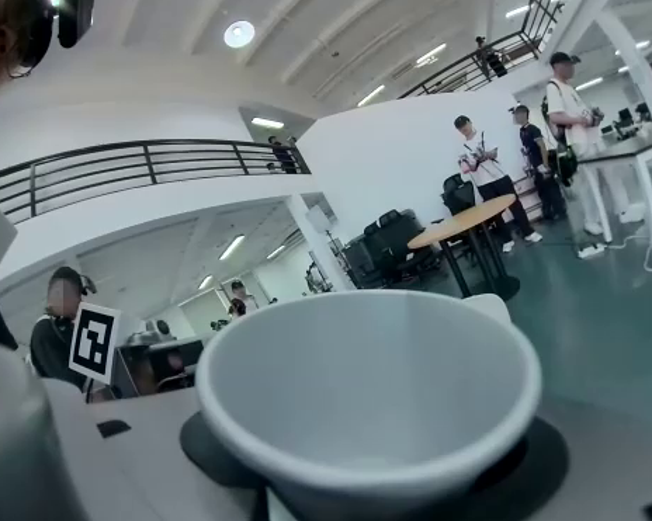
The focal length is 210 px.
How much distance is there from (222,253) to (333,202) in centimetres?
271.8

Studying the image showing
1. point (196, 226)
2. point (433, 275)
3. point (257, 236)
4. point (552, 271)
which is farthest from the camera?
point (257, 236)

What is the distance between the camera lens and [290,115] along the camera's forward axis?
5.495 metres

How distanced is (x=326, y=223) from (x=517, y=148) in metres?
3.127

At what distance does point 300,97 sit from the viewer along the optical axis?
5.684m

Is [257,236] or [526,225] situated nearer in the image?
[526,225]

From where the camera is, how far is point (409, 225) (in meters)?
2.827

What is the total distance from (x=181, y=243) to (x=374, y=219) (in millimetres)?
3574

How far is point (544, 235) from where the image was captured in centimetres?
167.2

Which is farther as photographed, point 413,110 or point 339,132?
point 339,132

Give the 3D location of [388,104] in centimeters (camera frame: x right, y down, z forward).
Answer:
(96.8, -270.7, 311.1)

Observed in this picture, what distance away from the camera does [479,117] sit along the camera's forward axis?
234.0cm

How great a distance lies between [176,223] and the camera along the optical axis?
3.005 m

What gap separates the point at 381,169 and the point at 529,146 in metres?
2.308

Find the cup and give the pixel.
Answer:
[370,393]

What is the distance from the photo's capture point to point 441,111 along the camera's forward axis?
2647 millimetres

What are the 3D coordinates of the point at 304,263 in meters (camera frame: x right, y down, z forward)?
(-0.813, 0.102, 7.975)

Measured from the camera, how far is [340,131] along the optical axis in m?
3.788
